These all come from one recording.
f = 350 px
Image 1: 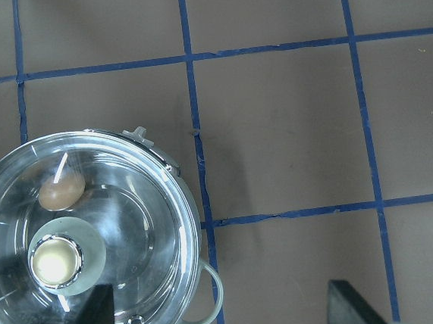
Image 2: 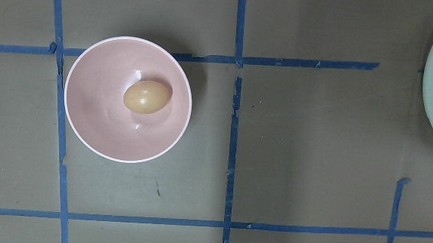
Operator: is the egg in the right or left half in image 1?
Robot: Left.
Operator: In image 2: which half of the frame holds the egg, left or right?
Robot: Left.
